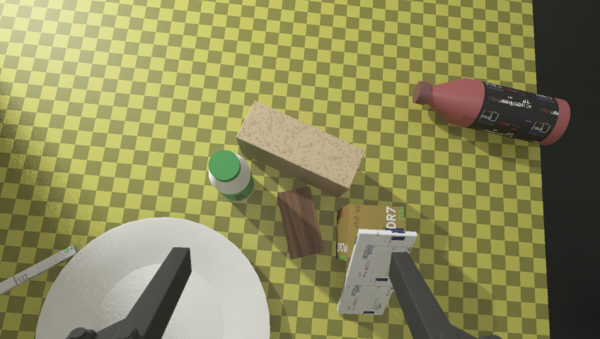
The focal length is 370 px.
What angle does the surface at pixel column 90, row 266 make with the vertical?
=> 72 deg
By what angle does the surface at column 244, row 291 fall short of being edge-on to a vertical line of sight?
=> 72 deg
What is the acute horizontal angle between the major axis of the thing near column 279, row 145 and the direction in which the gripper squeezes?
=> 23 deg
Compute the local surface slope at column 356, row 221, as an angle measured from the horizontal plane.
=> 0 deg
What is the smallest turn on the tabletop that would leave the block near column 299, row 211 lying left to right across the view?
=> 77 deg
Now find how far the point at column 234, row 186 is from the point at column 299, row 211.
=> 0.102m
